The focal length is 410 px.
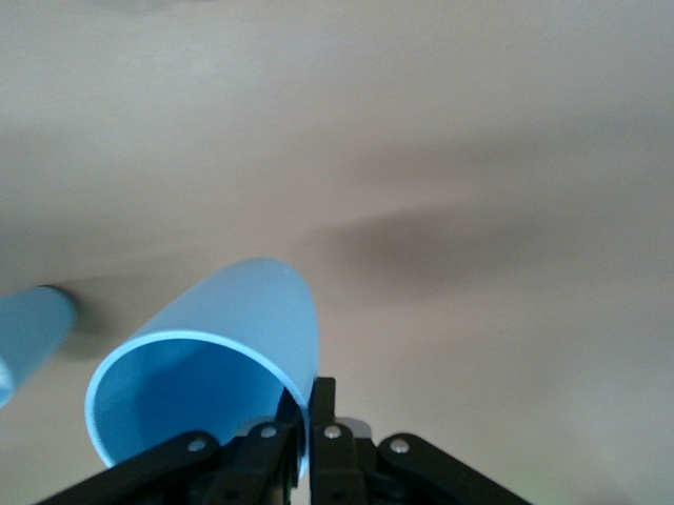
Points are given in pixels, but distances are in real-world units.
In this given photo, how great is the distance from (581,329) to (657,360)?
0.094m

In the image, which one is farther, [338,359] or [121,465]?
[338,359]

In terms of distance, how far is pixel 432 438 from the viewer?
47.2 centimetres

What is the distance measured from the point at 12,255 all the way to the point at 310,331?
0.385m

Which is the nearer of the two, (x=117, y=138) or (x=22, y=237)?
(x=117, y=138)

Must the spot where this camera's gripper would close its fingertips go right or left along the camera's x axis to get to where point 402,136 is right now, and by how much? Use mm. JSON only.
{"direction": "right", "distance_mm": 65}

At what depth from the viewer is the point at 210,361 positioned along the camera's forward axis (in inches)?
7.89

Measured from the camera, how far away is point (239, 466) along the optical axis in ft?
0.320

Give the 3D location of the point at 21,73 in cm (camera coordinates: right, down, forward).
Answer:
(-26.3, -15.0, 33.5)

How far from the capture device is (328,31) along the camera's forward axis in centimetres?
31.8

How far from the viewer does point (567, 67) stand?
0.324m

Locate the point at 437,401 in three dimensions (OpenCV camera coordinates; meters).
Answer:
(0.109, 0.164, 0.451)

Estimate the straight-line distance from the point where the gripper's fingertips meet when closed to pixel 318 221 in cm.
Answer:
23.1

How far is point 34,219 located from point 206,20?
247 mm

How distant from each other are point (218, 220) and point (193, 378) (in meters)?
0.216

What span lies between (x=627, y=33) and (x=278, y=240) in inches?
13.00

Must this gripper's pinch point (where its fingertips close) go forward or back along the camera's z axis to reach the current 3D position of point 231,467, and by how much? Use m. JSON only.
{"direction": "back", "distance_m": 0.068}

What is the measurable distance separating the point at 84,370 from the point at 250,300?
0.402 metres

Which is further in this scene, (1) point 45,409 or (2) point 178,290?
(1) point 45,409

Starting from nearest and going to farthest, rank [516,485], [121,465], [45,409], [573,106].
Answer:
[121,465] < [573,106] < [45,409] < [516,485]

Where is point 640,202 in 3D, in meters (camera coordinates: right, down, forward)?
(0.271, -0.046, 0.363)

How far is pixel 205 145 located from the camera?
0.353 meters

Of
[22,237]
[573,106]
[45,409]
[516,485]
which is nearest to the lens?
[573,106]

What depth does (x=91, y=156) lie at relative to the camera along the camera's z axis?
14.13 inches

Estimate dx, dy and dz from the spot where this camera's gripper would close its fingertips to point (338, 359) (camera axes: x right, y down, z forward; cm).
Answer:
(1.0, 5.2, 26.9)

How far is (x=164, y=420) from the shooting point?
6.45 inches

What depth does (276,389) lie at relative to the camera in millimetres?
193
